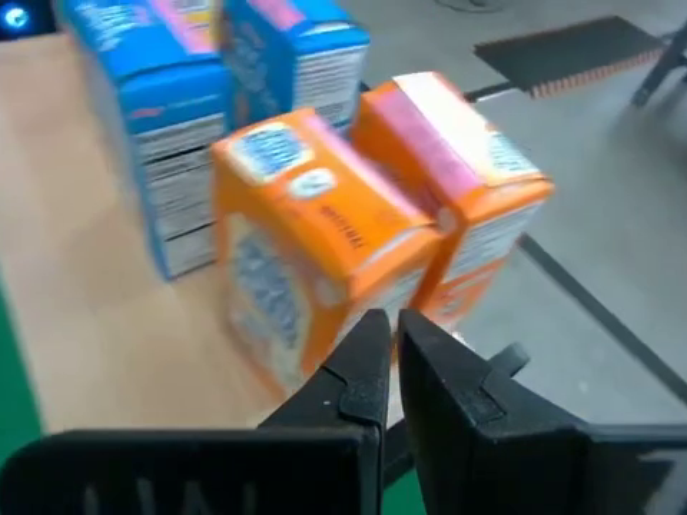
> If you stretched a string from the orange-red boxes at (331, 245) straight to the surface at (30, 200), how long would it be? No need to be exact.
9 inches.
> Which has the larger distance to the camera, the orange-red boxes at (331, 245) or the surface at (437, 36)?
The surface at (437, 36).
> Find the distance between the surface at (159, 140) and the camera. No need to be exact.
7 inches.
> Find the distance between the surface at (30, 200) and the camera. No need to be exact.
11 inches.
